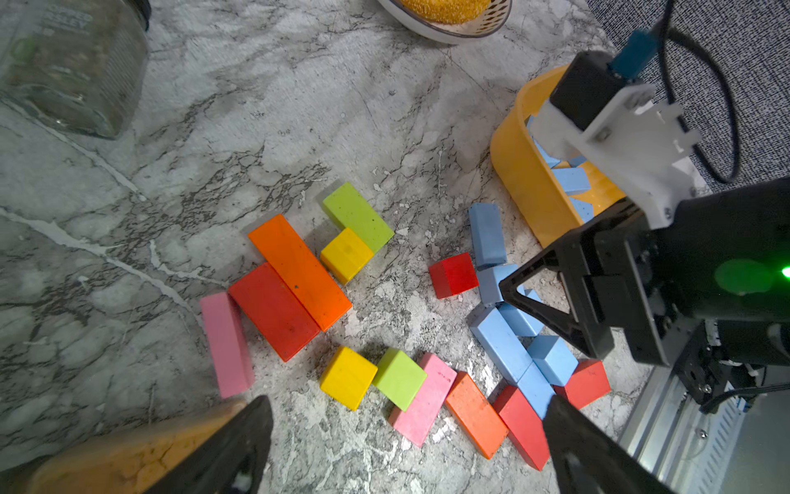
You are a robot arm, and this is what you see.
Query: Seen from the camera, to align the gripper with the spice jar, should I move the gripper left or right?
Result: left
Query: From the camera's view, would pushing the red cube at pixel (454, 275) on its right side make it slide toward the spice jar?
Result: yes
Query: Cropping in from just one edge, from which edge, bottom or top, would the yellow cube at pixel (349, 373) survive longer than the spice jar?
Result: top
